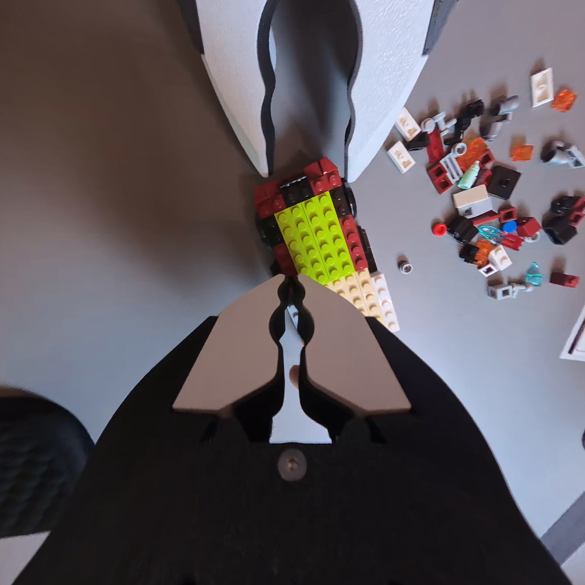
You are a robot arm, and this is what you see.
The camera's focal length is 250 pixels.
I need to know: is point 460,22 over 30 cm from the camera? no
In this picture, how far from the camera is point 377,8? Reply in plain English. Maybe 7.8 cm.
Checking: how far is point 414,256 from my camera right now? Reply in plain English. The camera is 16.6 cm from point 414,256.
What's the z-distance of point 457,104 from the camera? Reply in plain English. Close to 14.1 cm.
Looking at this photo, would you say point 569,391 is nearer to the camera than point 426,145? no
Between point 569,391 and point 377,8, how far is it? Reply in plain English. They're about 28.5 cm apart.
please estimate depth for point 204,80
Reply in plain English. Close to 13.6 cm.
